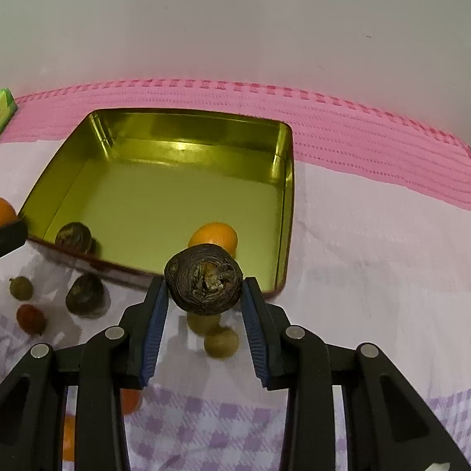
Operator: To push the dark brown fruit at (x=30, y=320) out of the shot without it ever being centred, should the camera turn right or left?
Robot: right
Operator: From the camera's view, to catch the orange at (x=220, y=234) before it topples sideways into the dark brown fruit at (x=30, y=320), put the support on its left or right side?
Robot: left
